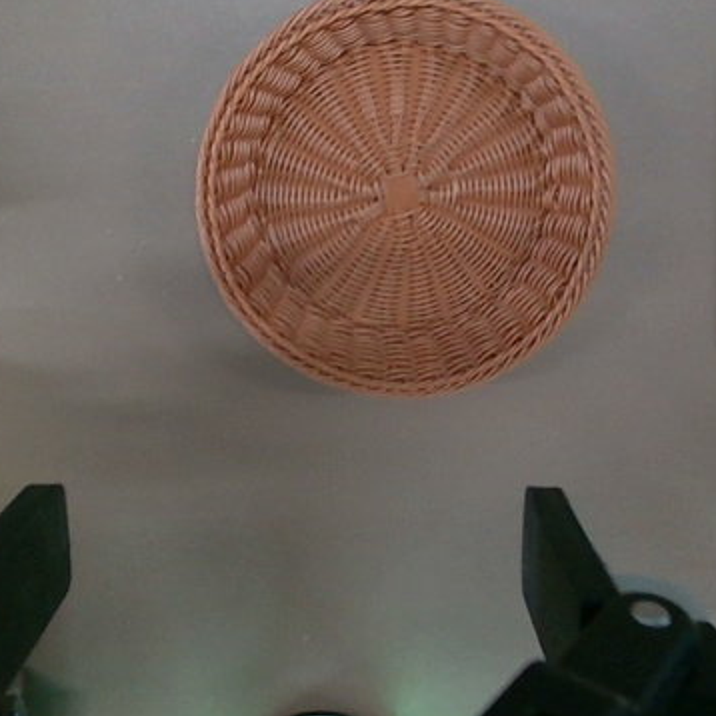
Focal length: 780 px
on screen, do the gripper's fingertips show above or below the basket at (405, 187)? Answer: Below.
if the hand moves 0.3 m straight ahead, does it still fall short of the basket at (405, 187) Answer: Yes.
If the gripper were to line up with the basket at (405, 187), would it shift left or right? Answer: Right.
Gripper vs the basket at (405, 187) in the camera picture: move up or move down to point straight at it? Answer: Up.
